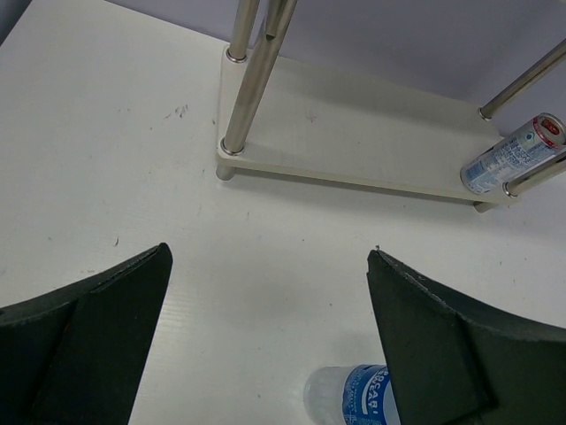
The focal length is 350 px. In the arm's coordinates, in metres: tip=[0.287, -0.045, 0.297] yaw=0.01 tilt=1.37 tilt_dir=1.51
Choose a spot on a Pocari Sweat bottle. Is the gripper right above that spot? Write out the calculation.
Pocari Sweat bottle: at (350, 396)
Going straight down, the gripper lands at: (196, 338)
Offset right in the picture ~ 0.133 m
Offset up in the picture ~ -0.056 m
Picture right, in the arm's axes = (cos(yaw), sin(yaw)) = (cos(0.01), sin(0.01)) = (1.000, 0.010)
Picture up, in the arm's axes = (-sin(yaw), cos(yaw)) = (-0.010, 1.000)
Move = offset right * picture right + offset up * picture up = 0.133 * (1.000, 0.010) + (-0.056) * (-0.010, 1.000) = (0.134, -0.055) m
Goal = tip + move = (0.287, -0.045) + (0.134, -0.055) = (0.421, -0.100) m
Distance to move = sqrt(0.134**2 + (-0.055)**2) = 0.145 m
Lined up (within 0.02 m)? 0.145 >= 0.02, so no
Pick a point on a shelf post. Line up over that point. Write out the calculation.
Shelf post: at (279, 12)
Going straight down, the gripper lands at: (196, 338)
Offset right in the picture ~ 0.009 m
Offset up in the picture ~ 0.206 m
Picture right, in the arm's axes = (cos(yaw), sin(yaw)) = (cos(0.01), sin(0.01)) = (1.000, 0.010)
Picture up, in the arm's axes = (-sin(yaw), cos(yaw)) = (-0.010, 1.000)
Move = offset right * picture right + offset up * picture up = 0.009 * (1.000, 0.010) + 0.206 * (-0.010, 1.000) = (0.007, 0.206) m
Goal = tip + move = (0.287, -0.045) + (0.007, 0.206) = (0.294, 0.161) m
Distance to move = sqrt(0.007**2 + 0.206**2) = 0.206 m
Already lined up (within 0.02 m)? 0.206 >= 0.02, so no
